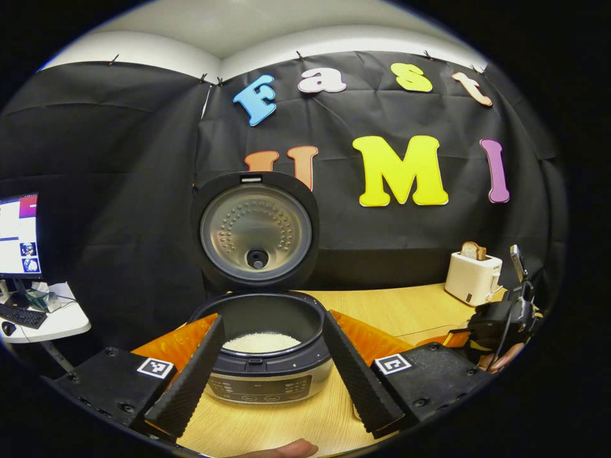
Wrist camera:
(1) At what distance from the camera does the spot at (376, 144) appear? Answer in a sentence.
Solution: The estimated depth of the spot at (376, 144) from the camera is 64.8 cm.
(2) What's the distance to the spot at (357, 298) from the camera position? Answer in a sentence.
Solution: The estimated depth of the spot at (357, 298) from the camera is 63.5 cm.
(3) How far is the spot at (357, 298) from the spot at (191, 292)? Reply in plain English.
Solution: Straight-line distance, the spot at (357, 298) to the spot at (191, 292): 78.4 cm.
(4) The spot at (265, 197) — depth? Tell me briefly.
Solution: The spot at (265, 197) sits 30.4 cm from the camera.
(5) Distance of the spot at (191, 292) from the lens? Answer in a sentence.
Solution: By my estimate, the spot at (191, 292) is 84.9 cm from the camera.
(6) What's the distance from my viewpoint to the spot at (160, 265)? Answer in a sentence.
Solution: The distance between the lens and the spot at (160, 265) is 70.6 cm.
